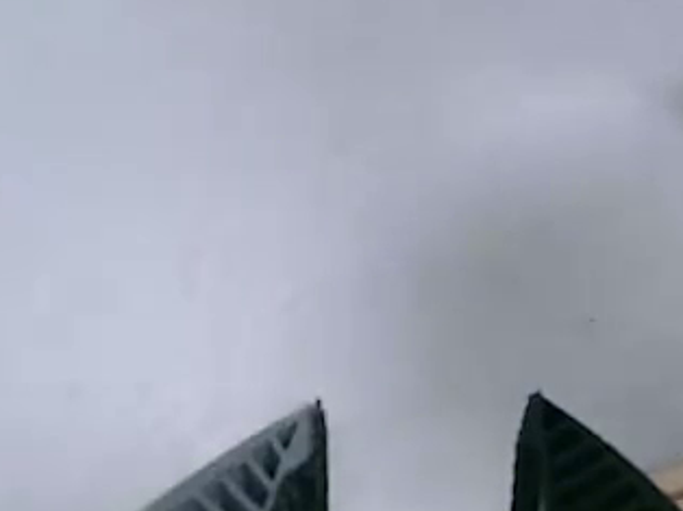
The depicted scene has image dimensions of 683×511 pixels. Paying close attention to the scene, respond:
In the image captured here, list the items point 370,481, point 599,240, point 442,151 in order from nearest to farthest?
point 370,481 < point 599,240 < point 442,151

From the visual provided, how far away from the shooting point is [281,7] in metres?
0.35

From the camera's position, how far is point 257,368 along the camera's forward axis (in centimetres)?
25.4

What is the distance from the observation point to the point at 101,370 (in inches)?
10.48

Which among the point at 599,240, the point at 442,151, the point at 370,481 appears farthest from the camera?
the point at 442,151

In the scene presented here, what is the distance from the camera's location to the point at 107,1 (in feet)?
1.24

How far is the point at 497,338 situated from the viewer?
242 mm

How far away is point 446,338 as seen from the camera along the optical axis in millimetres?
246

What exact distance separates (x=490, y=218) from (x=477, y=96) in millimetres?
49

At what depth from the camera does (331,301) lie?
0.26 meters

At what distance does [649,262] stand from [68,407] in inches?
6.09

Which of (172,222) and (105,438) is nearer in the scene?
(105,438)

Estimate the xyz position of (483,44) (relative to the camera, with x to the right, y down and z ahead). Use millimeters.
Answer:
(45, -67, 311)

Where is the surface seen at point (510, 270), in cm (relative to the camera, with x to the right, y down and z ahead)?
(4.4, 0.4, 25.4)

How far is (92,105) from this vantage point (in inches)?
13.38

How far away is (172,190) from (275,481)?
19.7cm

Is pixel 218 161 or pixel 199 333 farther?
pixel 218 161

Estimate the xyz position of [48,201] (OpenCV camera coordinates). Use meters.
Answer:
(-0.092, -0.017, 0.314)

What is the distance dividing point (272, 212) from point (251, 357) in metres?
0.05

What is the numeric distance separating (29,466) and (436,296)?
112 mm

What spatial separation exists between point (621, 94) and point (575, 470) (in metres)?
0.19

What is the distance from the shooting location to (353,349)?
25.0cm

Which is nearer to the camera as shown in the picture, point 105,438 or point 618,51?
point 105,438
